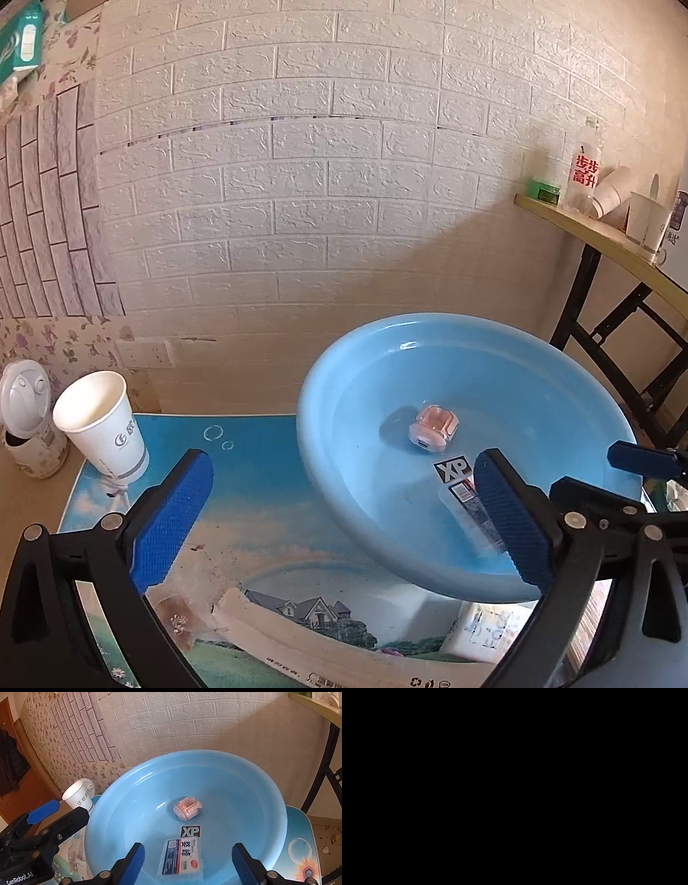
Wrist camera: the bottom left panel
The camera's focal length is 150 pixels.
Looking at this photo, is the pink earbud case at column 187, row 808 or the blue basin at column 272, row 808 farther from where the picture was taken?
For the pink earbud case at column 187, row 808 versus the blue basin at column 272, row 808, the deeper object is the pink earbud case.
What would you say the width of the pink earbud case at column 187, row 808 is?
The estimated width of the pink earbud case at column 187, row 808 is 4.6 centimeters.
